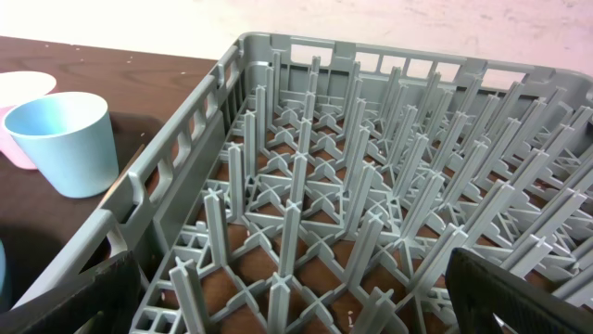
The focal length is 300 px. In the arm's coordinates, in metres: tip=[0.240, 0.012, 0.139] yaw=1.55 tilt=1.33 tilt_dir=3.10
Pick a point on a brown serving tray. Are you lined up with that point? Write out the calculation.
Brown serving tray: at (42, 216)
Where the gripper would land if lowered vertically: below the image
Gap right in the image ~ -0.226 m
Gap up in the image ~ 0.133 m
Image right, in the arm's axes = (cos(yaw), sin(yaw)) = (cos(1.55), sin(1.55)) = (0.021, 1.000)
Image up, in the arm's axes = (-sin(yaw), cos(yaw)) = (-1.000, 0.021)
Move = gap right * image right + gap up * image up = -0.226 * (0.021, 1.000) + 0.133 * (-1.000, 0.021) = (-0.138, -0.223) m
Goal = tip + move = (0.240, 0.012) + (-0.138, -0.223) = (0.102, -0.211) m
Length of the move = sqrt((-0.138)**2 + (-0.223)**2) = 0.262 m
Lined up (within 0.02 m)? 0.262 >= 0.02, so no
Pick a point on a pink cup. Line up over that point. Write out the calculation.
Pink cup: at (25, 84)
Where the gripper would land if lowered vertically: below the image
Gap right in the image ~ -0.279 m
Gap up in the image ~ 0.242 m
Image right, in the arm's axes = (cos(yaw), sin(yaw)) = (cos(1.55), sin(1.55)) = (0.021, 1.000)
Image up, in the arm's axes = (-sin(yaw), cos(yaw)) = (-1.000, 0.021)
Move = gap right * image right + gap up * image up = -0.279 * (0.021, 1.000) + 0.242 * (-1.000, 0.021) = (-0.248, -0.274) m
Goal = tip + move = (0.240, 0.012) + (-0.248, -0.274) = (-0.008, -0.262) m
Length of the move = sqrt((-0.248)**2 + (-0.274)**2) = 0.370 m
Already lined up (within 0.02 m)? 0.370 >= 0.02, so no
